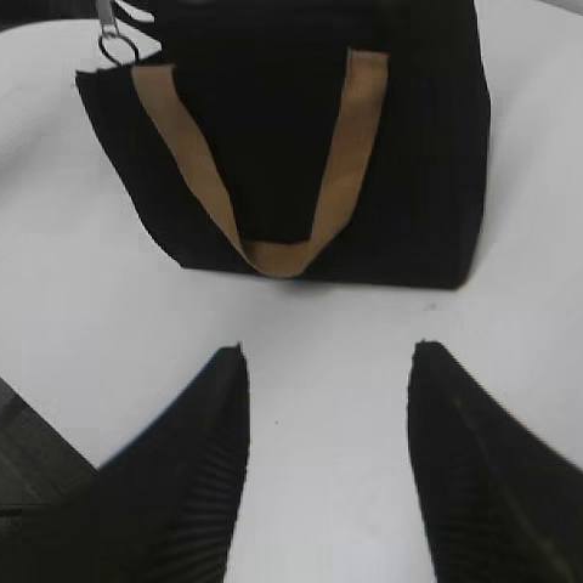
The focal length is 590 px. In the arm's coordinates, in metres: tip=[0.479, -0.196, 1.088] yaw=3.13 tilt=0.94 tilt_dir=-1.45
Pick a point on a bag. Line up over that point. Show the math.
Bag: pixel (425, 146)
Where the gripper would land: (411, 533)
Gap right in the image: about 0.033 m
Gap up in the image: about 0.194 m
Image right, in the arm's axes = (cos(yaw), sin(yaw)) = (cos(3.13), sin(3.13)) = (-1.000, 0.012)
Image up, in the arm's axes = (-sin(yaw), cos(yaw)) = (-0.012, -1.000)
Move = gap right * image right + gap up * image up = 0.033 * (-1.000, 0.012) + 0.194 * (-0.012, -1.000) = (-0.035, -0.194) m
Goal = tip + move = (0.479, -0.196) + (-0.035, -0.194) = (0.444, -0.390) m
Length of the move = sqrt((-0.035)^2 + (-0.194)^2) = 0.197 m
Already lined up (within 0.02 m)? 0.197 >= 0.02, so no
